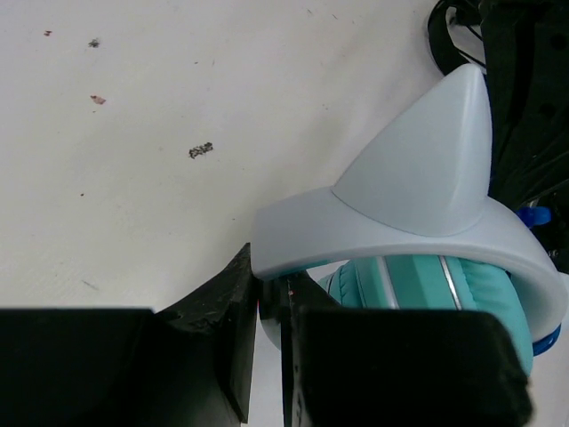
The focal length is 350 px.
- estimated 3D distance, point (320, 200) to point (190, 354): 77 mm
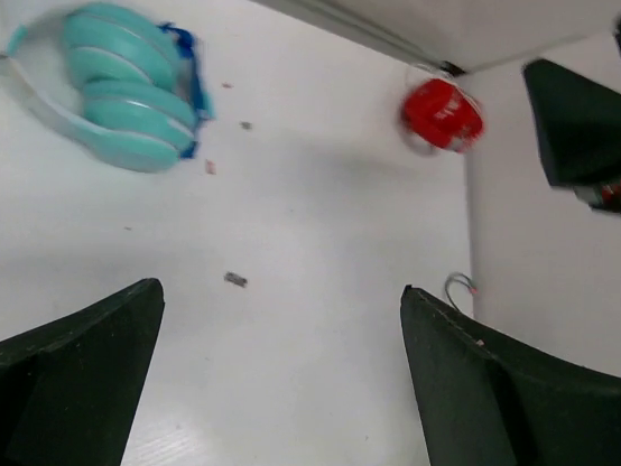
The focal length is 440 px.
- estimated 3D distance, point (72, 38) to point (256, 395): 373 mm
